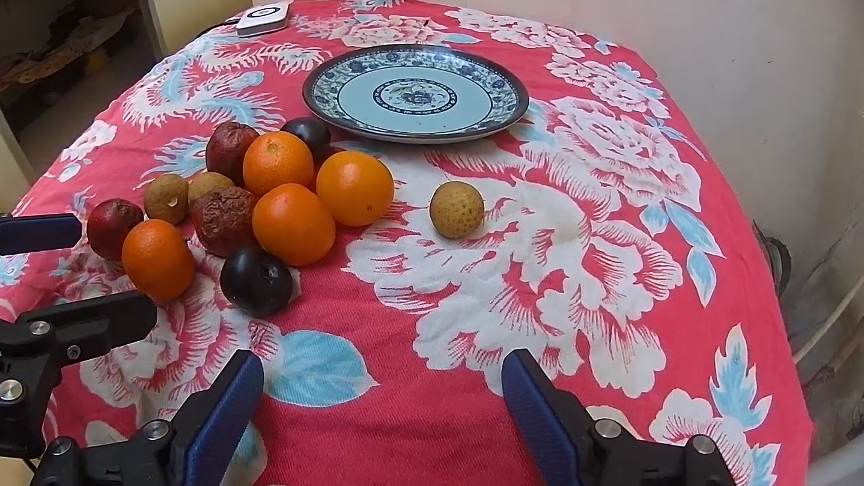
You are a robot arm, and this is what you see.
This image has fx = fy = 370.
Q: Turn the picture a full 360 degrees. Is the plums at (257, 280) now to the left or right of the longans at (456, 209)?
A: Left
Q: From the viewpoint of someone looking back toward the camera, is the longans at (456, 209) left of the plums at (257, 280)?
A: Yes
